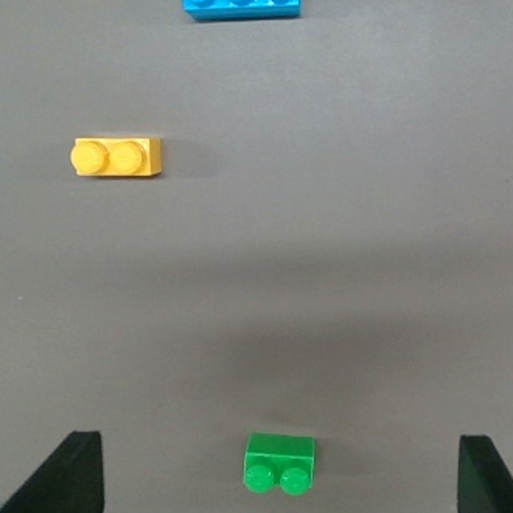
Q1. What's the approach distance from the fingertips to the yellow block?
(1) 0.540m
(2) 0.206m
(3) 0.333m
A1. 3

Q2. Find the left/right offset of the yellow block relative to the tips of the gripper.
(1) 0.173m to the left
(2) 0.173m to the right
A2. 1

